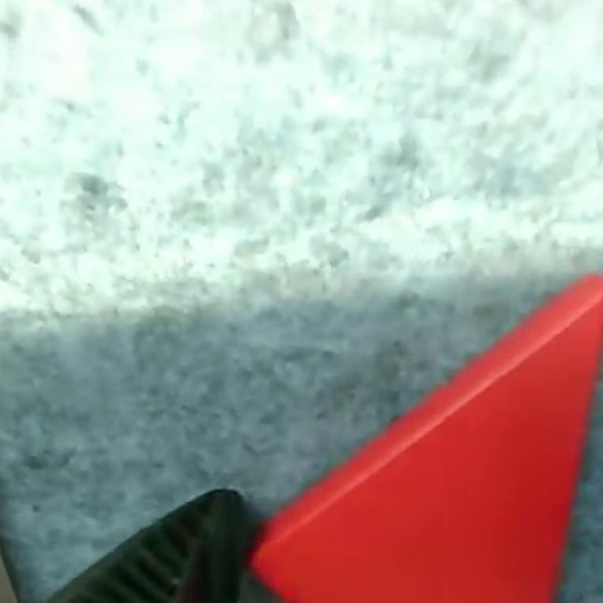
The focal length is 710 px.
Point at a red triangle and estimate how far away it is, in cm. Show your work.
Location: (418, 556)
Endpoints: (327, 477), (568, 524)
Span in pixels = √((568 - 327)² + (524 - 477)²) = 246 px
Real span ≈ 3.7 cm
Distance from the camera = focal length · real span / span in pixels = 710 · 3.7 / 246 = 10.7 cm
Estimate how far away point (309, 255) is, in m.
0.106
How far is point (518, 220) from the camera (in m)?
0.103
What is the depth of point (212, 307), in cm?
11.0
